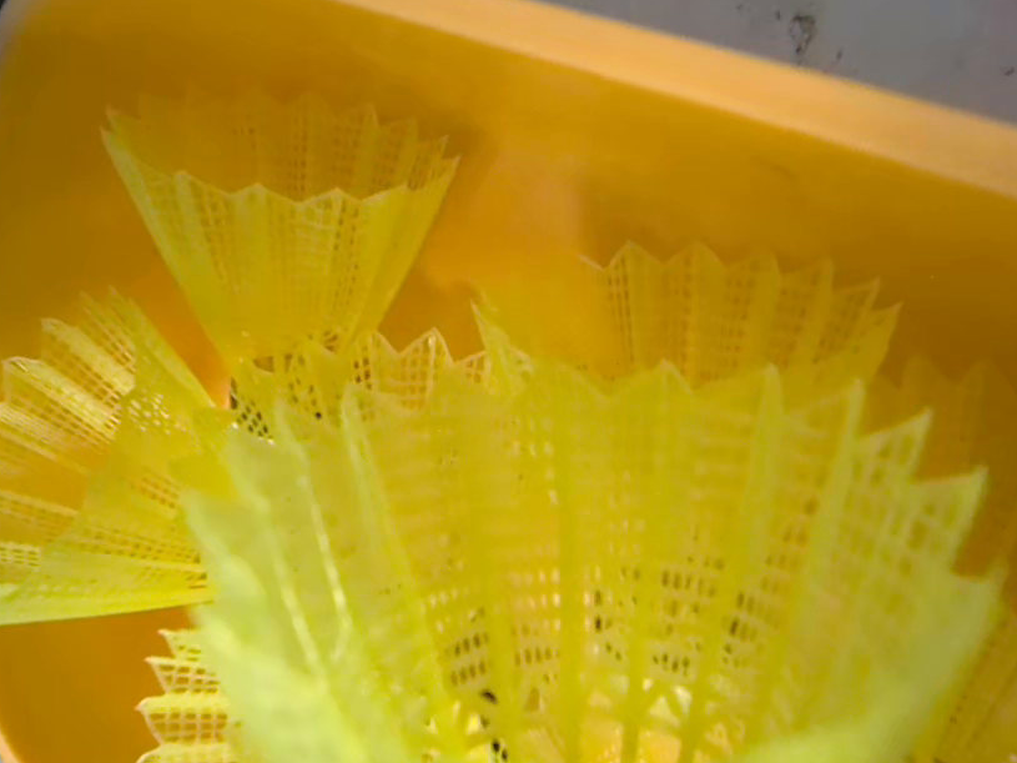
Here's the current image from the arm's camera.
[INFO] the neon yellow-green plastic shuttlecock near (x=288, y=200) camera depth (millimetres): 146
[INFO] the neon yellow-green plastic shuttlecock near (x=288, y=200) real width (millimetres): 55
